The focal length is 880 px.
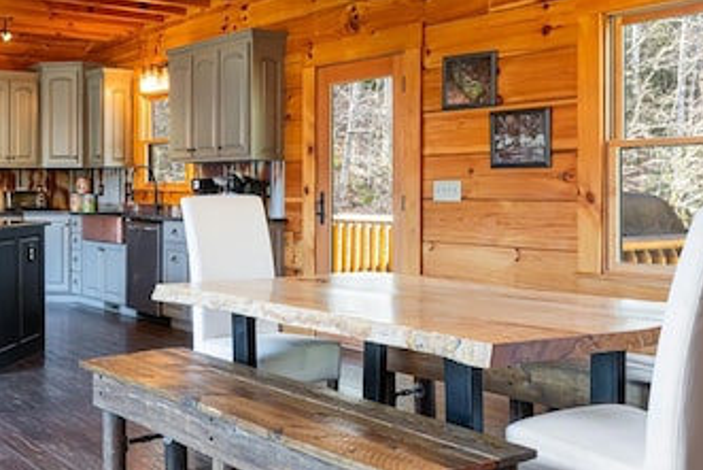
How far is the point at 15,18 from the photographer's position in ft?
24.9

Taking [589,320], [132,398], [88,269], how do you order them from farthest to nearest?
[88,269] → [132,398] → [589,320]

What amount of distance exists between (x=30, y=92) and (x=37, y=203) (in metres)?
1.18

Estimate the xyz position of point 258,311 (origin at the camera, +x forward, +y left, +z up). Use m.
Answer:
(2.90, 0.31, -0.25)

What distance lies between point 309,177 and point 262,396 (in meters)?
3.72

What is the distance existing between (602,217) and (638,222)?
0.17 m

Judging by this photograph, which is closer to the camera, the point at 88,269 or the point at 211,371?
the point at 211,371

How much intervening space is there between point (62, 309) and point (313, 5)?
3659mm

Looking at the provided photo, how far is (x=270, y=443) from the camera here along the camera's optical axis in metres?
2.39

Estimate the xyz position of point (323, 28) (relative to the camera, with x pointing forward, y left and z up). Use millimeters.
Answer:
(6261, 202, 1471)

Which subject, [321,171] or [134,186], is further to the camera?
[134,186]

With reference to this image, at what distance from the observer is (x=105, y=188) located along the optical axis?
8.91m

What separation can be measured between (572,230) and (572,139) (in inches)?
18.7

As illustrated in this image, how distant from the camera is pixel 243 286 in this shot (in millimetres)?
3319

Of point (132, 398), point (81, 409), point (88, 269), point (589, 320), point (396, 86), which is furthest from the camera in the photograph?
point (88, 269)

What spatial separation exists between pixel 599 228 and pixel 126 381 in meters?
2.62

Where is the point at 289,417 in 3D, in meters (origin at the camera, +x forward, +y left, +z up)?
(2.49, 0.18, -0.51)

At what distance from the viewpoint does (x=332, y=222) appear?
20.5ft

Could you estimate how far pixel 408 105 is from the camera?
5.57 meters

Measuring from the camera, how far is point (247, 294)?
3058 mm

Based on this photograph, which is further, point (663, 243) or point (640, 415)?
point (663, 243)

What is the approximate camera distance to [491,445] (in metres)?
2.26

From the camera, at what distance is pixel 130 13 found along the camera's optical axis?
7719 mm
